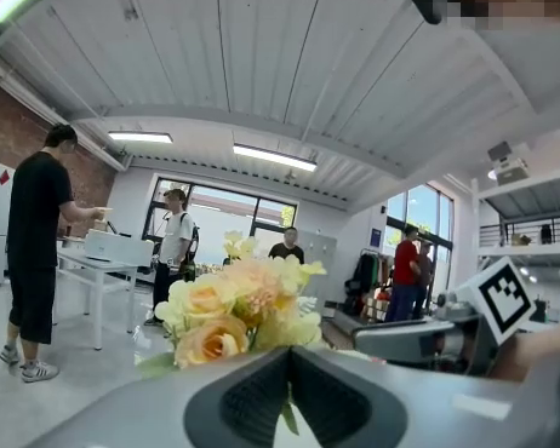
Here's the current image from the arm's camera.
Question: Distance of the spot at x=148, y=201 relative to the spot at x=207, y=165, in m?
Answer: roughly 1.69 m

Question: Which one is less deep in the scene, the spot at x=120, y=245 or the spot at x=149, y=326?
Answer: the spot at x=120, y=245

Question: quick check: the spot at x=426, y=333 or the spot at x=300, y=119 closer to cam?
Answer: the spot at x=426, y=333

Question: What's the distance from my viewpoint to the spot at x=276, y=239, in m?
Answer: roughly 4.27 m

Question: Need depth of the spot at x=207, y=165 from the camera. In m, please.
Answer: roughly 4.00 m

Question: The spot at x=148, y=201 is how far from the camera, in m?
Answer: roughly 3.92 m

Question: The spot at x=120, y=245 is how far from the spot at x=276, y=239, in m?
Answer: roughly 3.21 m

